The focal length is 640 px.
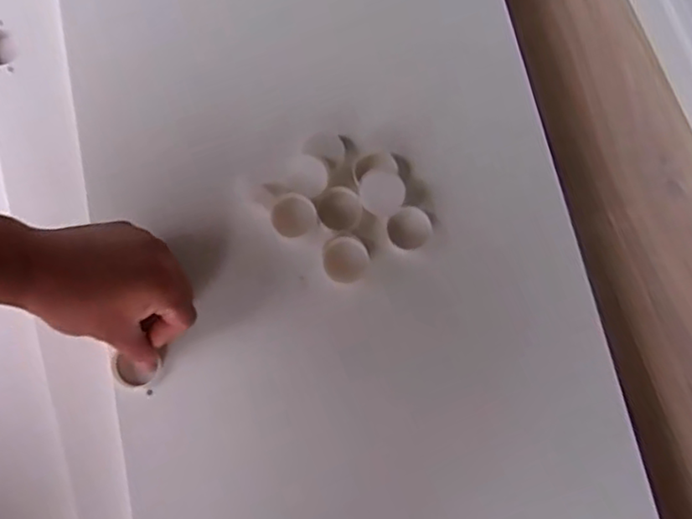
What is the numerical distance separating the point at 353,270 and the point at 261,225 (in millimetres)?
81

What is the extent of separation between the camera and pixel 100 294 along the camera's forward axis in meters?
0.428

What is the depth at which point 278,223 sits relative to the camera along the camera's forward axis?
0.505 metres

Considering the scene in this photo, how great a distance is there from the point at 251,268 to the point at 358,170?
0.120 metres

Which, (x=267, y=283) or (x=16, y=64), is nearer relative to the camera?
(x=267, y=283)

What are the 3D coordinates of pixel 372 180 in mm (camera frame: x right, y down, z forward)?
(21, -64, 518)

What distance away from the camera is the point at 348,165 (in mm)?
535

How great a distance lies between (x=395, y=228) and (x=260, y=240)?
0.110m

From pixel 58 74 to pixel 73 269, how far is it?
269mm

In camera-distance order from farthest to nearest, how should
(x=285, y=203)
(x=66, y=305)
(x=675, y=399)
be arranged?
(x=675, y=399) > (x=285, y=203) > (x=66, y=305)

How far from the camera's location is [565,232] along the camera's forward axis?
1.908 feet

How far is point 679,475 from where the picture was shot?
1.885 ft

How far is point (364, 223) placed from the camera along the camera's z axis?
0.522 m

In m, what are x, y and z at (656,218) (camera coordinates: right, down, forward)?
(0.299, -0.040, 0.617)

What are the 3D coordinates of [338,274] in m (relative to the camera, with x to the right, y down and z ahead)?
(-0.006, 0.011, 0.503)

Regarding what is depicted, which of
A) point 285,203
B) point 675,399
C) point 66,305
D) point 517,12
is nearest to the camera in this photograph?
point 66,305

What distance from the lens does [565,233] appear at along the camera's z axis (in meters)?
0.582

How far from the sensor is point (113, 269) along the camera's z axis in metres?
0.437

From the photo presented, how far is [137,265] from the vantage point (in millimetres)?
447

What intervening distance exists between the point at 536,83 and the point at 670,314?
10.13 inches

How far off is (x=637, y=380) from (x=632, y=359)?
0.065ft

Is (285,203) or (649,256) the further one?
(649,256)

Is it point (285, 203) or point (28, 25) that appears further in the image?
point (28, 25)
